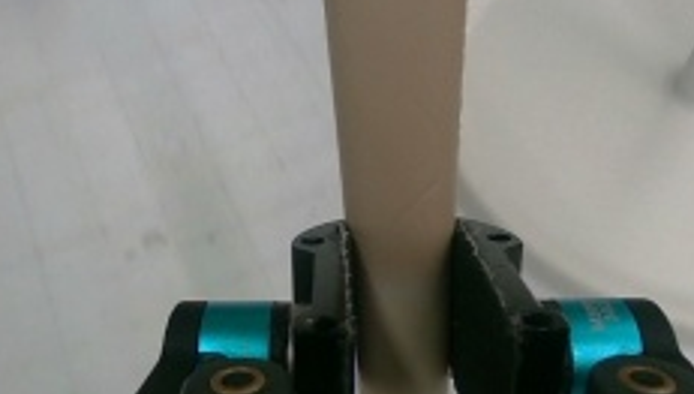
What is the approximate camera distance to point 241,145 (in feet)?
0.846

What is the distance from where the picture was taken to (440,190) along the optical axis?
8.8 centimetres

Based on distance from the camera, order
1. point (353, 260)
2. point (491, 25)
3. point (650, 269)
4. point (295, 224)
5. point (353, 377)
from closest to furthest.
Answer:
point (353, 377)
point (353, 260)
point (650, 269)
point (295, 224)
point (491, 25)

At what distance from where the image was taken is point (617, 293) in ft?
0.666

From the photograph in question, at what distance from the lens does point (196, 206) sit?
0.241m

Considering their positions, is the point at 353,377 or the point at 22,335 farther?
the point at 22,335

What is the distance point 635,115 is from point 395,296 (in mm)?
185

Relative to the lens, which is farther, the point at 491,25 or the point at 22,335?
the point at 491,25

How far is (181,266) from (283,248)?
3.6cm

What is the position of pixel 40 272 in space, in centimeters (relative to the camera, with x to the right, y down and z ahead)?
(-10.8, 2.6, 22.5)

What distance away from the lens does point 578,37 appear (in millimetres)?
271

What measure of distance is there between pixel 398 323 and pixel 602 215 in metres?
0.145

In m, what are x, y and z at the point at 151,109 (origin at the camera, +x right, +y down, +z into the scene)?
(-0.080, -0.035, 0.270)

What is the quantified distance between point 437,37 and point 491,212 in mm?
157

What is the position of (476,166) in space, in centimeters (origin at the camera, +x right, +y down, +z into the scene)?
(4.6, -1.0, 23.5)

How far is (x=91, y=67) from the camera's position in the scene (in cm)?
28.4

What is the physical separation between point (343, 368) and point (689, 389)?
36mm

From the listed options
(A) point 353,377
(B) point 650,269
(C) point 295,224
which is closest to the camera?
(A) point 353,377

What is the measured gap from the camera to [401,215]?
8.9cm

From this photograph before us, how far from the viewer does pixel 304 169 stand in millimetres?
250

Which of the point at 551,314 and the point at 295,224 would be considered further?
the point at 295,224

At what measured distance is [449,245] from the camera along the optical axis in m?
0.096

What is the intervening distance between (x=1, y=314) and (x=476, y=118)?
0.182 m
